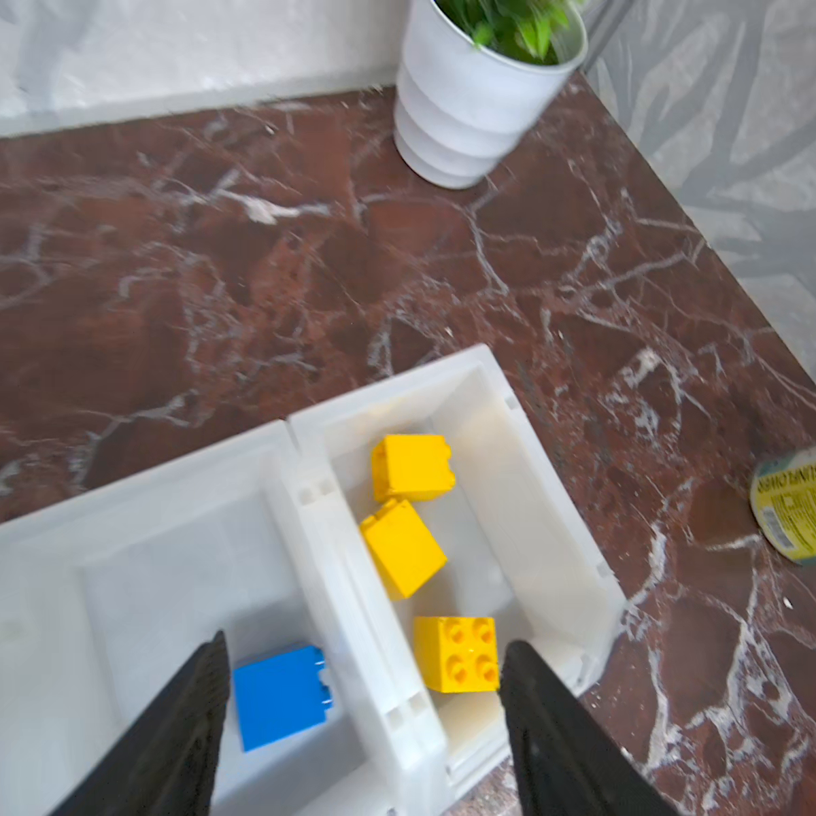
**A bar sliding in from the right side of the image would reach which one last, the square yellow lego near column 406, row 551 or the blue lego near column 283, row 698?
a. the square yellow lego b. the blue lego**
b

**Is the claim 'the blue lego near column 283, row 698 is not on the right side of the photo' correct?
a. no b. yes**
b

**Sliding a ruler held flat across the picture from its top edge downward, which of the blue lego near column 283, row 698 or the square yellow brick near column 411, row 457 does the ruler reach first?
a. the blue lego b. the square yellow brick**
b

